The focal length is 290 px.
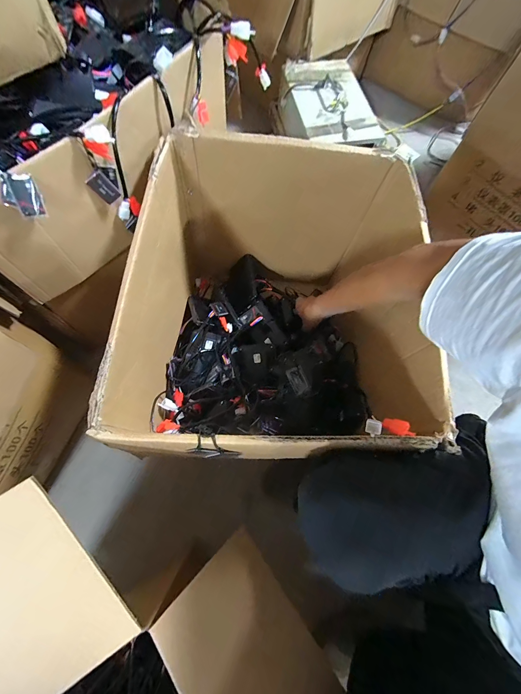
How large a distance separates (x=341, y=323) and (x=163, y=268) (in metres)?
0.449

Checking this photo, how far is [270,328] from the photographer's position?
2.401 ft

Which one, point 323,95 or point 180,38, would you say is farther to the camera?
point 323,95

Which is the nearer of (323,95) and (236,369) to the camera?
(236,369)

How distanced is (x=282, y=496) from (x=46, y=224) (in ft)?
2.319

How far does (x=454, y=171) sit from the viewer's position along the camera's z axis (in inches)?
32.38

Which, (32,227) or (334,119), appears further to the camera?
(334,119)

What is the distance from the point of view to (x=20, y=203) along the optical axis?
407 mm

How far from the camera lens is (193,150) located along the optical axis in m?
0.561

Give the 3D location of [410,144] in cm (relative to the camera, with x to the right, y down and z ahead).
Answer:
(60.0, -81.2, 122.8)

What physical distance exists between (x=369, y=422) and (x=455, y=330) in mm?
148

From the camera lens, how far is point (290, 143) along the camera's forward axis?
1.802 feet

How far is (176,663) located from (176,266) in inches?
25.95

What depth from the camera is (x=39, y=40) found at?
38.7 cm

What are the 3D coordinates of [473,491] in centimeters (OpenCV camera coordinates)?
(27.9, 19.2, 39.4)

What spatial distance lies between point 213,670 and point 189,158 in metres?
0.780

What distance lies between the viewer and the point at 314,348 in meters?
0.682

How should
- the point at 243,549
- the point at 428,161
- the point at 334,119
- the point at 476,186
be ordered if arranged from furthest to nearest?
1. the point at 428,161
2. the point at 334,119
3. the point at 476,186
4. the point at 243,549

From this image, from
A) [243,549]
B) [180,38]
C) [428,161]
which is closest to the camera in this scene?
[243,549]

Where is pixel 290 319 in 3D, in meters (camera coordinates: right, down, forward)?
(0.076, -0.070, 0.779)

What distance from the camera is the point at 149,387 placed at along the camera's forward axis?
0.596m

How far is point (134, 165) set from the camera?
55.4 centimetres

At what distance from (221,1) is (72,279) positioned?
1.977 ft
